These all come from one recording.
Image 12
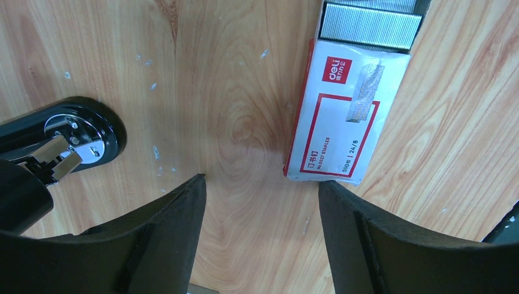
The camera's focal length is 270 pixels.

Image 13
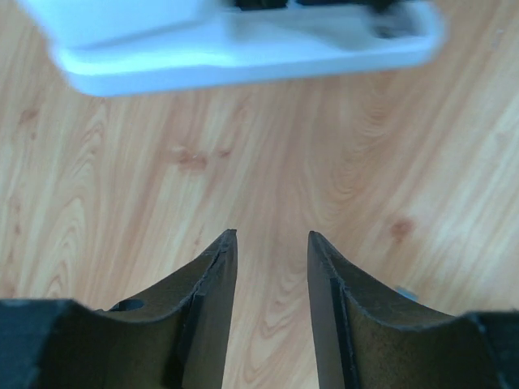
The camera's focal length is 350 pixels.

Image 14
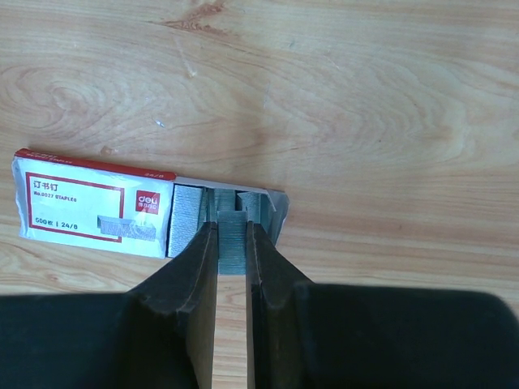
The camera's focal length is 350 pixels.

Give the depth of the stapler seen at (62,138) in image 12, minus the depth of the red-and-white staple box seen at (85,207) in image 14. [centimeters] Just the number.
-3.5
